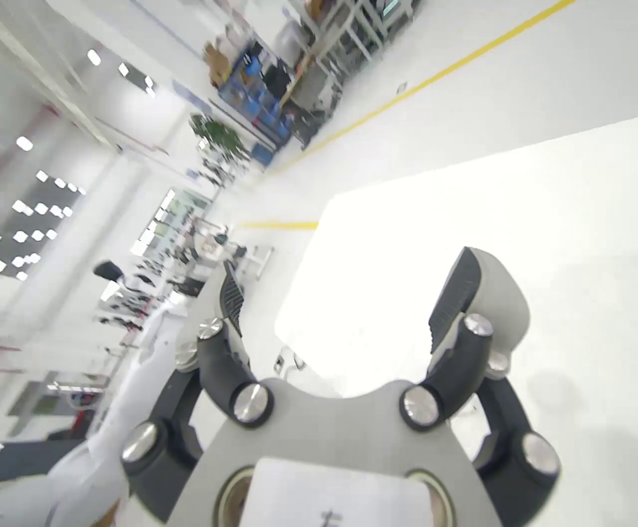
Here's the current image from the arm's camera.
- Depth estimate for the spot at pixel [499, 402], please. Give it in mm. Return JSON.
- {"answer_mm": 71}
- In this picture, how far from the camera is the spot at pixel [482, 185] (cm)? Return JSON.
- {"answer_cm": 46.0}
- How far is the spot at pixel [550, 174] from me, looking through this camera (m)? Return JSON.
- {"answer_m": 0.377}
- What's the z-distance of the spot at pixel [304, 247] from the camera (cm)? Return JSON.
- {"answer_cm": 237.3}
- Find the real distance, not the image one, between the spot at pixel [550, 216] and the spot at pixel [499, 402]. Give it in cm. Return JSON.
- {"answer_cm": 41.2}
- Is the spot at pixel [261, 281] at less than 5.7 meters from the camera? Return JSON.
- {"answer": true}
